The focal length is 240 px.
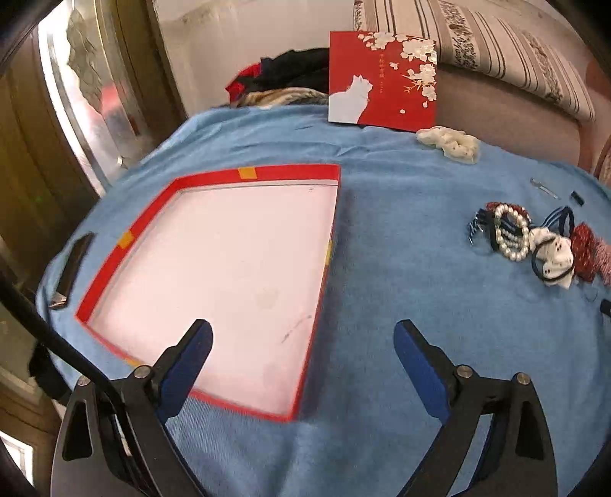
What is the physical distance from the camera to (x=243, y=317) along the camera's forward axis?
174 millimetres

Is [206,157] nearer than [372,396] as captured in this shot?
No

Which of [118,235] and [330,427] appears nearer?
[330,427]

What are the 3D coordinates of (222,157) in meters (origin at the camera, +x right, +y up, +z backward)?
(-0.157, 0.189, -0.403)

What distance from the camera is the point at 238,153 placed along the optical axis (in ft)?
1.303

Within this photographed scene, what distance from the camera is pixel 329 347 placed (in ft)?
0.511

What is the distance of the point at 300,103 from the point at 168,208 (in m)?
0.455

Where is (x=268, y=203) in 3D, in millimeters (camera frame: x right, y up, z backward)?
(-42, 62, -269)

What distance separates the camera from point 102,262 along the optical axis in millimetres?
247

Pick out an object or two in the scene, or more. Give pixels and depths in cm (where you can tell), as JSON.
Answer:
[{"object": "blue cloth", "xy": [401, 267], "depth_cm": 19.5}, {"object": "open red box", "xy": [115, 250], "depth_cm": 22.6}, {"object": "pearl bracelet", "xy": [512, 233]}, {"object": "white cat", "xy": [354, 102], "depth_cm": 41.5}, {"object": "cream scrunchie", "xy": [451, 143], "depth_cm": 31.3}, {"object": "white bow hair tie", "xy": [556, 260]}]

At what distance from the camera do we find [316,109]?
499mm

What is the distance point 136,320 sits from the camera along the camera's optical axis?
6.99 inches

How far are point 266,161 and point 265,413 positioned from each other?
1.104 feet

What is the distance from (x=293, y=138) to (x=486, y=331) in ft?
1.414

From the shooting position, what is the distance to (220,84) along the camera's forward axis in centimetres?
82.8

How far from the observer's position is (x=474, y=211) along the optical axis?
0.757 feet

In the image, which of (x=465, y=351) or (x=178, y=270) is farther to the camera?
(x=178, y=270)

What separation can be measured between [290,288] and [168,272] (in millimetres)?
132
